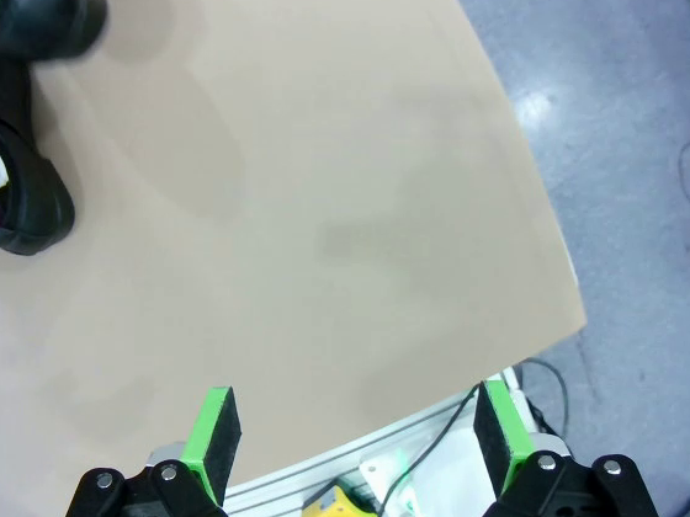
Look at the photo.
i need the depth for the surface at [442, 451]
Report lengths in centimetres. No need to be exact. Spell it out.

fifty-three centimetres

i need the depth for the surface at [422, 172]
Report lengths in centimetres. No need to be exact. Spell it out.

thirty-eight centimetres

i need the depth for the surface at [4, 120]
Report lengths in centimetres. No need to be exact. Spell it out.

twenty-nine centimetres

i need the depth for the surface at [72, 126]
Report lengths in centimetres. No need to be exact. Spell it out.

thirty-six centimetres

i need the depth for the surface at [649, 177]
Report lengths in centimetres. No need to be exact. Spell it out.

one hundred twenty-seven centimetres

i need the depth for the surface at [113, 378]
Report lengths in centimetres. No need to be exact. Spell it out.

forty centimetres

